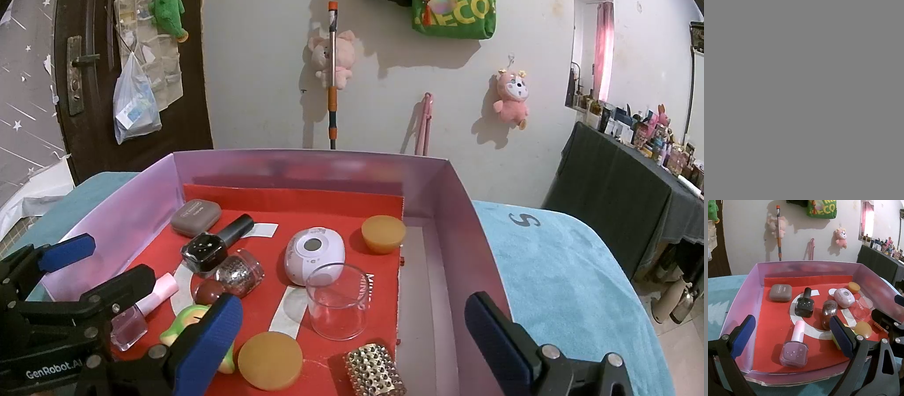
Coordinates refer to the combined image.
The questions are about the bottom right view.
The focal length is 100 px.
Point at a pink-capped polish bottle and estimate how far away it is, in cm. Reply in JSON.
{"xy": [794, 350], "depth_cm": 11.0}
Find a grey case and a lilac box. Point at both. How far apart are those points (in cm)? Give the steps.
Grey case: at (780, 292), depth ≈ 21.2 cm
Lilac box: at (741, 302), depth ≈ 13.5 cm
Gap in the image plane ≈ 5.4 cm
Depth gap = 21.2 - 13.5 = 7.7 cm
Straight-line distance = √(gap in the image plane² + depth gap²) = √(5.4² + 7.7²) = 9.4 cm
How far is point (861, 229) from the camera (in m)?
0.954
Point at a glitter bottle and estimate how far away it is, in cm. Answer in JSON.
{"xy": [829, 311], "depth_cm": 16.6}
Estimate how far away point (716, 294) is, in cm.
23.3
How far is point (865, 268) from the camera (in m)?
0.242
